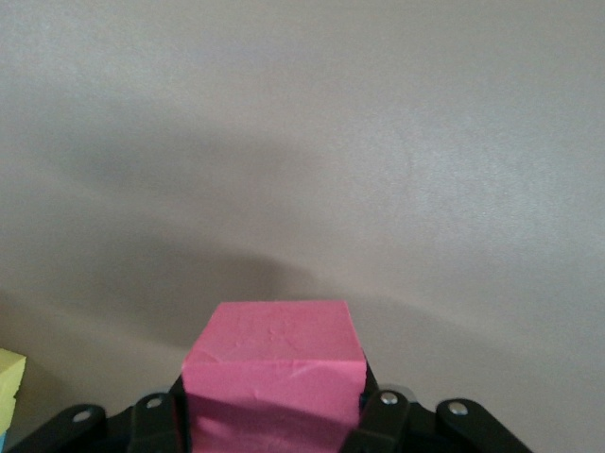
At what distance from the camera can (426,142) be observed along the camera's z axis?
21.2cm

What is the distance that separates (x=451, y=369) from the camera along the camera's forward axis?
9.41 inches

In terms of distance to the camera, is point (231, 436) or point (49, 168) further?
point (49, 168)

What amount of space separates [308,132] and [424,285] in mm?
118

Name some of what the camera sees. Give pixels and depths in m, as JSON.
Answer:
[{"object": "red block", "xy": [274, 368], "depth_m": 0.110}]

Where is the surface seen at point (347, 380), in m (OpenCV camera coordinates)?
(0.013, 0.047, 0.112)

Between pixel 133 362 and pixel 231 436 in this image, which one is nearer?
pixel 231 436

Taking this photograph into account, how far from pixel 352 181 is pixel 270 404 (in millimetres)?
139

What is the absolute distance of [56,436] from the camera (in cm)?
9.5

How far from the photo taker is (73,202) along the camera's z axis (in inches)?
8.70

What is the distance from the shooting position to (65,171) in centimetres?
21.8

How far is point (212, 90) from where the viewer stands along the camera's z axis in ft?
0.685

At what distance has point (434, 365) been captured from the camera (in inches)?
9.40

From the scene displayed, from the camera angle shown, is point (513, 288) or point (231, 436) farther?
point (513, 288)

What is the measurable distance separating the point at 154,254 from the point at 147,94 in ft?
0.312

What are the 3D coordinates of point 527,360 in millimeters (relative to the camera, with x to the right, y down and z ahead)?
(146, 87, 237)

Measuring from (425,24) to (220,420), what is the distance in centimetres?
21.5

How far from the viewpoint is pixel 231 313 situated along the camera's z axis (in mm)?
144
